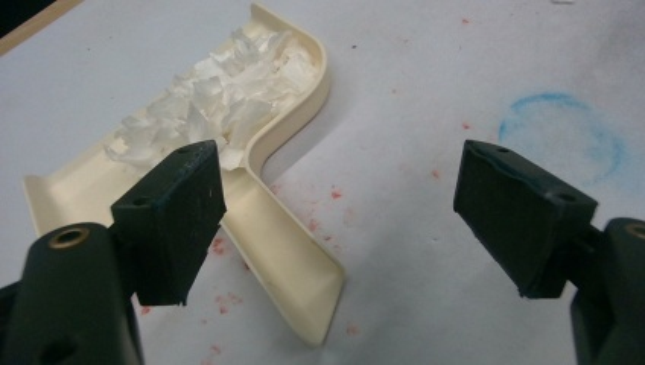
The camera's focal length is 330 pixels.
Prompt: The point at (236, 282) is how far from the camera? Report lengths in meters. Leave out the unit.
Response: 0.148

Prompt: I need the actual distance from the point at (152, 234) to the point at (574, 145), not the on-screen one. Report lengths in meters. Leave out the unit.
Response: 0.161

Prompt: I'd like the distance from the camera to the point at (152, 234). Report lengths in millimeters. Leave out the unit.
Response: 71

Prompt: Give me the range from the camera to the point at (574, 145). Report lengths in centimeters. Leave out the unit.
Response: 13.9

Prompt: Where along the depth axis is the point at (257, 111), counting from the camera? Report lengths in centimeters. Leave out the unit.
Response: 15.8

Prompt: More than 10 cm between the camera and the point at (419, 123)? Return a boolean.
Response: True

